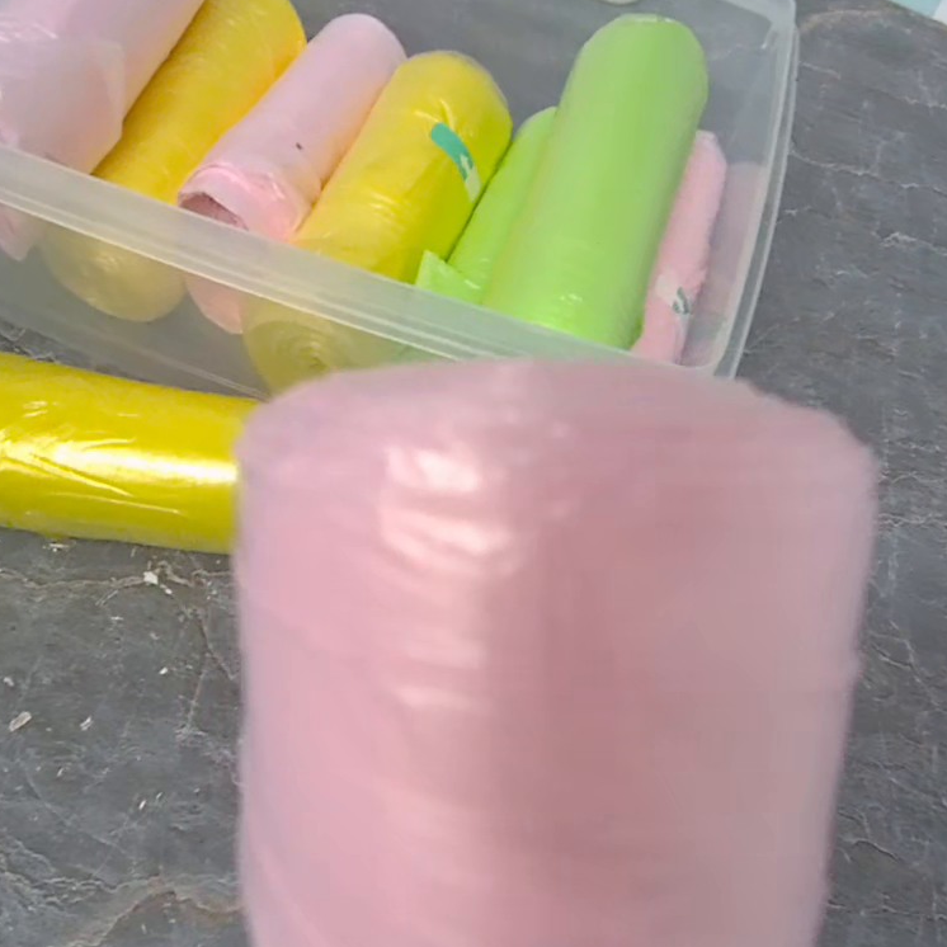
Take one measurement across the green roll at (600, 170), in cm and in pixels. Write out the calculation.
Real span ≈ 4.6 cm
Opposite edges: (543, 153), (675, 193)
Apparent span = sqrt((675 - 543)^2 + (193 - 153)^2) = 138 px
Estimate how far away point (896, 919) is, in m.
0.270
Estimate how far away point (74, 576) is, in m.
0.283
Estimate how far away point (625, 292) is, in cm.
26.1
